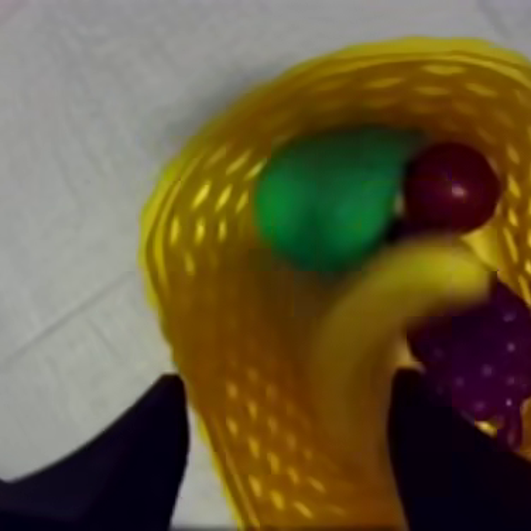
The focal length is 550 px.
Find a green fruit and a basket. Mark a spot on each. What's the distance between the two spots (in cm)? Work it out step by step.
Green fruit: at (331, 175), depth ≈ 24.4 cm
Basket: at (456, 88), depth ≈ 21.9 cm
Gap across the image ≈ 6.4 cm
Depth gap = 24.4 - 21.9 = 2.5 cm
Straight-line distance = √(gap across the image² + depth gap²) = √(6.4² + 2.5²) = 6.9 cm
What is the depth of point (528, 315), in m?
0.26
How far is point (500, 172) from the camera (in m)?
0.26
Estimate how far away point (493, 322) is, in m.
0.25
